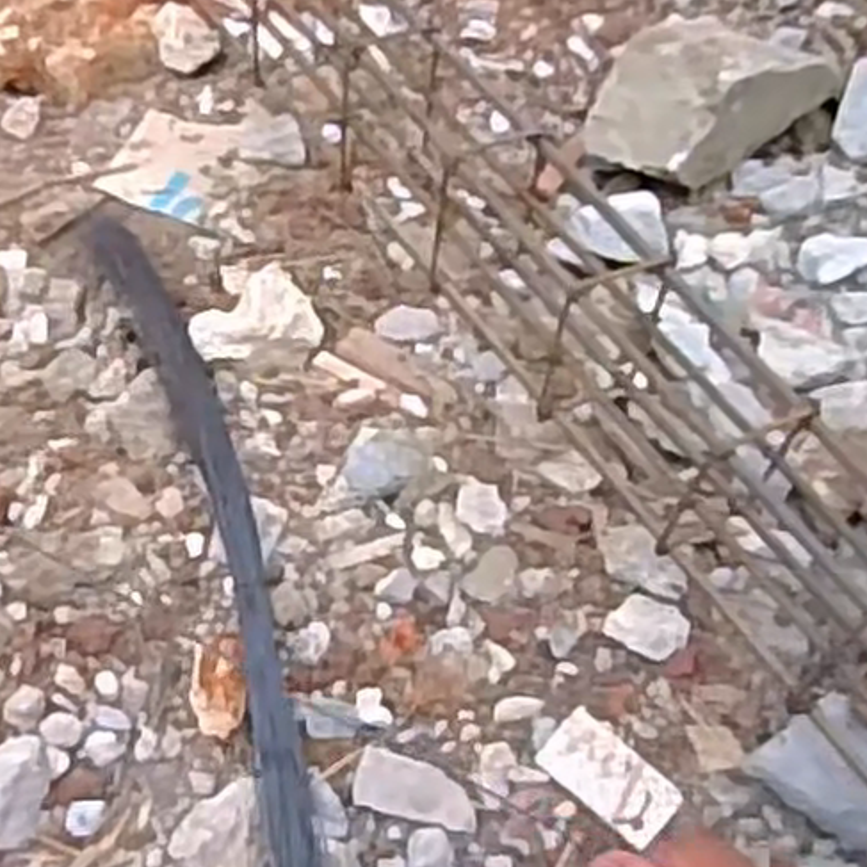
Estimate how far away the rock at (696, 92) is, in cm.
127.3
